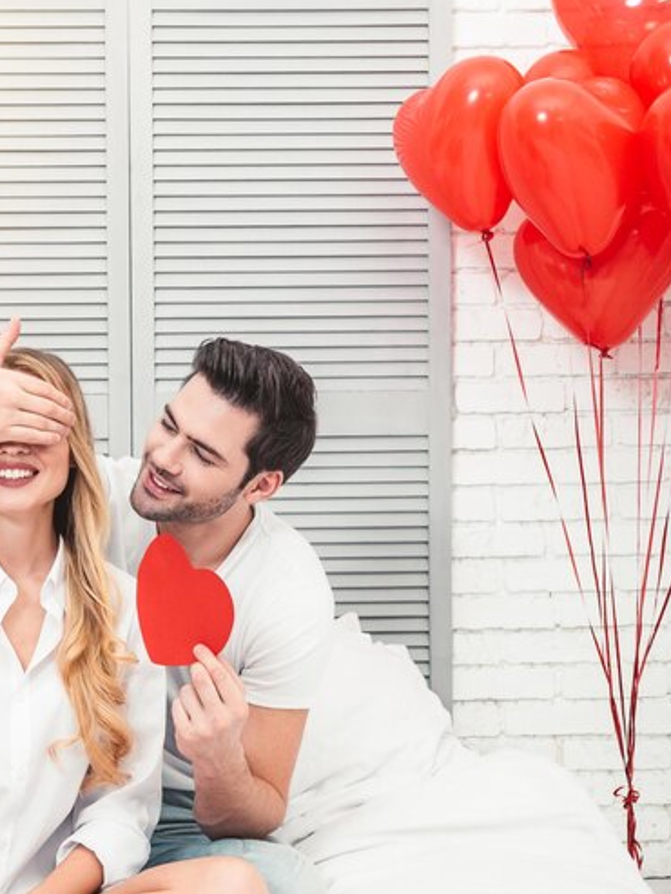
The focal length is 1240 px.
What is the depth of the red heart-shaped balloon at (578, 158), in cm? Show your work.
Edge pixels: (570, 81), (570, 258)
Actual size ≈ 30.3 cm
Size in pixels = 258 − 81 = 177 px
Distance from the camera = focal length × actual size / size in pixels = 1240 × 30.3 / 177 = 212.3 cm
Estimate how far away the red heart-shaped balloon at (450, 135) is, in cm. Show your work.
Edge pixels: (479, 56), (479, 235)
Actual size ≈ 33.1 cm
Size in pixels = 235 − 56 = 179 px
Distance from the camera = focal length × actual size / size in pixels = 1240 × 33.1 / 179 = 229.3 cm
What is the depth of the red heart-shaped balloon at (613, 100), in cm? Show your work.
Edge pixels: (585, 80), (641, 128)
Actual size ≈ 13.0 cm
Size in pixels = √((641 − 585)² + (128 − 80)²) = 74 px
Distance from the camera = focal length × actual size / size in pixels = 1240 × 13.0 / 74 = 217.8 cm
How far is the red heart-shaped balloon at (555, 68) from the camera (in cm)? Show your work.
Edge pixels: (524, 73), (594, 72)
Actual size ≈ 13.1 cm
Size in pixels = √((594 − 524)² + (73 − 72)²) = 70 px
Distance from the camera = focal length × actual size / size in pixels = 1240 × 13.1 / 70 = 232.1 cm
